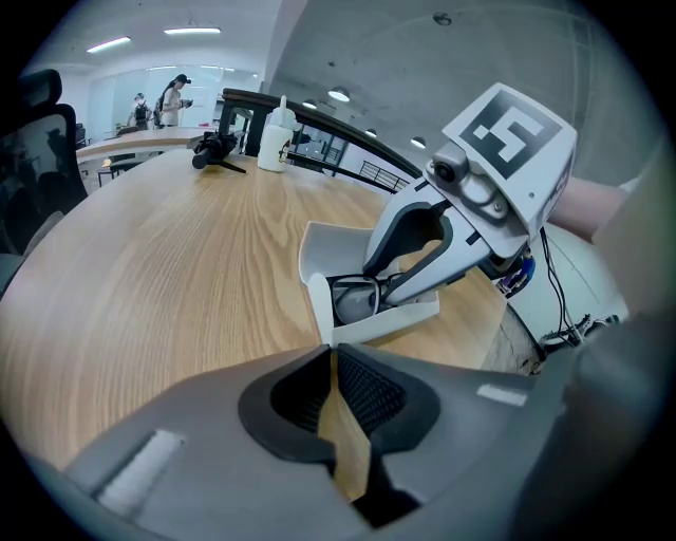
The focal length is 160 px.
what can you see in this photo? grippers, an open case with glasses, a white bottle, a small black tripod-like item, a table, an office chair, people, ceiling lights
what is distance of the case wall @ (316, 258) to the camera ~16.0cm
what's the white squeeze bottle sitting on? it's standing on the wooden table.
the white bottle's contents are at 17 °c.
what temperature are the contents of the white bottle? 17 °c
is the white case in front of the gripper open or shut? the white case is open.
